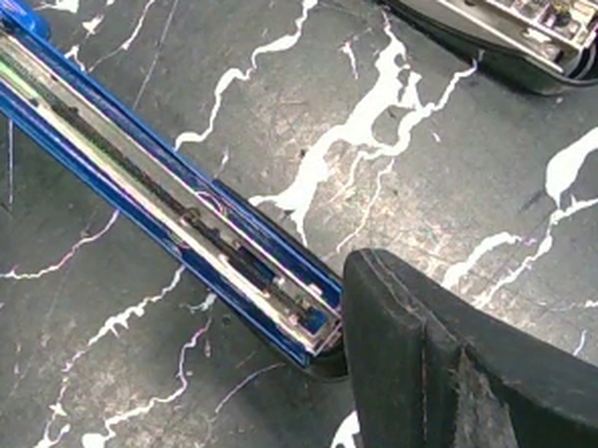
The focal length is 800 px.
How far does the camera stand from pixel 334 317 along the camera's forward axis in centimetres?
21.4

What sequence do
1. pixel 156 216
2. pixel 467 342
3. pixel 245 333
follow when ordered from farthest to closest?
1. pixel 245 333
2. pixel 156 216
3. pixel 467 342

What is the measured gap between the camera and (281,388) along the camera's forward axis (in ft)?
0.795

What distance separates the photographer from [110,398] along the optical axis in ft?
0.794

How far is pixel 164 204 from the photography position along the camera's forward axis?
22.0 cm

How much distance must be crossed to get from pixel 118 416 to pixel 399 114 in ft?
0.413

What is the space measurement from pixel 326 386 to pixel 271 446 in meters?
0.024

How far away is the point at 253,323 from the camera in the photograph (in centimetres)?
22.1

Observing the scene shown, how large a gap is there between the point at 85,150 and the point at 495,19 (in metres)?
0.121

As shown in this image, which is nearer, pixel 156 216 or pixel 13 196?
pixel 156 216

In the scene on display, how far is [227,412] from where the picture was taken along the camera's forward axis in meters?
0.242

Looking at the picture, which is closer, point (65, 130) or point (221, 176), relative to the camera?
point (65, 130)

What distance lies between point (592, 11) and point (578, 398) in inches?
6.43

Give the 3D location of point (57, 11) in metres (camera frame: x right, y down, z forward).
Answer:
(-0.078, -0.069, 0.246)

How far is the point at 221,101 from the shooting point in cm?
24.5

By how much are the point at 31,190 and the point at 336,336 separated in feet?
0.349

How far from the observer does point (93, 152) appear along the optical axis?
0.728 ft

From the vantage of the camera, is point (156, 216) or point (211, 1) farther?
point (211, 1)

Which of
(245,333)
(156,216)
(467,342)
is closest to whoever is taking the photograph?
(467,342)

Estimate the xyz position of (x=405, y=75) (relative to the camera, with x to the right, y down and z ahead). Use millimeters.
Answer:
(32, -46, 246)

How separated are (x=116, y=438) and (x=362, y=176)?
10.9 cm

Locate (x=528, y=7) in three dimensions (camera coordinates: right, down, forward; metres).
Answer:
(0.062, -0.059, 0.221)

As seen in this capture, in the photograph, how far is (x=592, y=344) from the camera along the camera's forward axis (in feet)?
0.797
